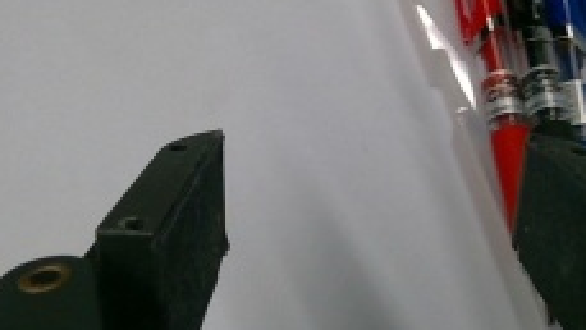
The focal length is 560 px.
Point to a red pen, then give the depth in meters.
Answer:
[484, 39], 0.173 meters

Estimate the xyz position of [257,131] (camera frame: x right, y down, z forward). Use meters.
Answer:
(-0.011, -0.011, 0.183)

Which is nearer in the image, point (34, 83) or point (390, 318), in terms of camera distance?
point (390, 318)

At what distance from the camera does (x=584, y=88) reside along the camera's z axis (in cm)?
16.0

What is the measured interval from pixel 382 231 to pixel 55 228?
101mm

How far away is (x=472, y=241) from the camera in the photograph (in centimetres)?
15.8

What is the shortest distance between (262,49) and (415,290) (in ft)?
0.319

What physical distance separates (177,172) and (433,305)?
0.094 m

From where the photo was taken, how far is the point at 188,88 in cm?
19.4

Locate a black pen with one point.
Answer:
(528, 31)

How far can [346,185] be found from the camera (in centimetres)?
17.0

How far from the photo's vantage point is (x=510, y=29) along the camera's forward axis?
0.173m

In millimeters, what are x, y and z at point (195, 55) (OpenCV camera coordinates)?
(-35, -40, 199)

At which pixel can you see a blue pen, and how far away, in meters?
(566, 16), 0.172 meters

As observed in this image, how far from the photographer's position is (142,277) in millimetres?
71

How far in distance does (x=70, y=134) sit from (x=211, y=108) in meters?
0.049

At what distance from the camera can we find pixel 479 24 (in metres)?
0.176

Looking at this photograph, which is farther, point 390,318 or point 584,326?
point 390,318

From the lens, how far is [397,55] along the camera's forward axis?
188 millimetres
